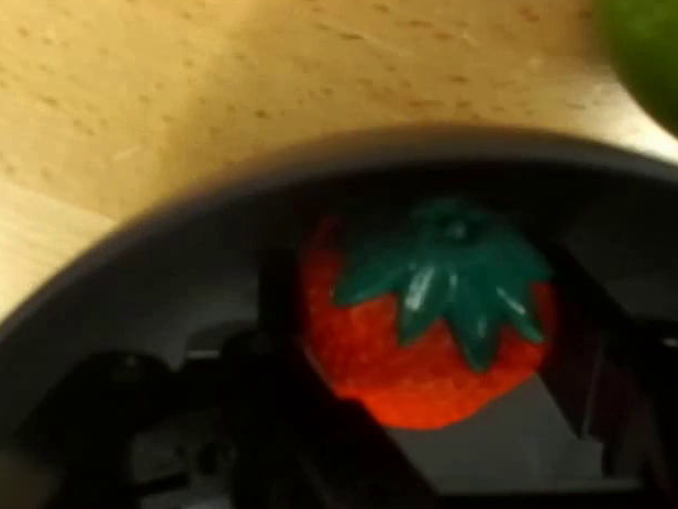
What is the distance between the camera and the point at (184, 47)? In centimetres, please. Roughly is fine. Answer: Roughly 16 centimetres from the viewpoint.
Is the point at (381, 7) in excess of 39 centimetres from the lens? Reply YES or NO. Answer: NO
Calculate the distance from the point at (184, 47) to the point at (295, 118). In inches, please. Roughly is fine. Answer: I'd say 1 inch.
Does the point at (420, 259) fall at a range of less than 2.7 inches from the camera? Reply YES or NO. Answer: NO
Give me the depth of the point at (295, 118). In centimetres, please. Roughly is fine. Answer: About 17 centimetres.
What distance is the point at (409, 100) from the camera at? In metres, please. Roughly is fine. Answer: Its depth is about 0.17 metres.
